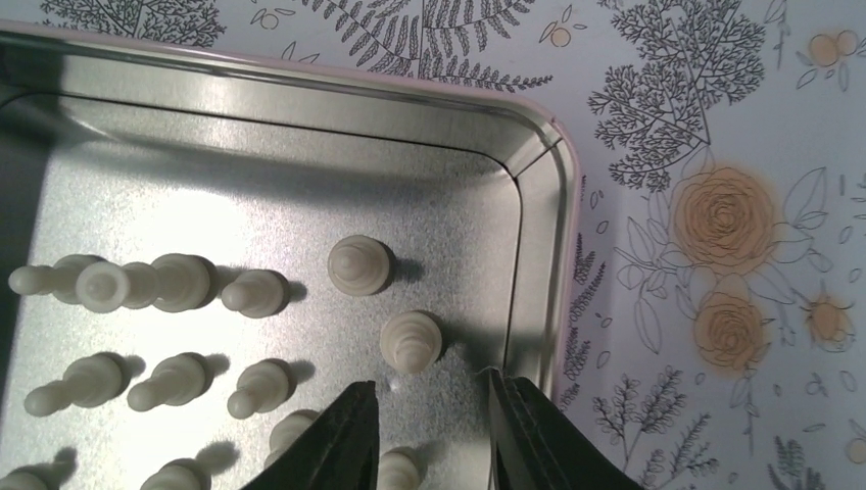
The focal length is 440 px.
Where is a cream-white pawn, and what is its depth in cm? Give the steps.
Pixel: (173, 387)
Opposite edges: (127, 399), (205, 370)
Size in pixels = √((205 - 127)² + (399 - 370)²) = 83 px
True size ≈ 2.4 cm
Depth = focal length × true size / size in pixels = 440 × 2.4 / 83 = 12.7 cm
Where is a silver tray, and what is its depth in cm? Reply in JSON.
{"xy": [221, 157], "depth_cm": 14.7}
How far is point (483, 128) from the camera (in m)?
0.12
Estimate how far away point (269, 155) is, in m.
0.15
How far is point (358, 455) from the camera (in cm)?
7.8
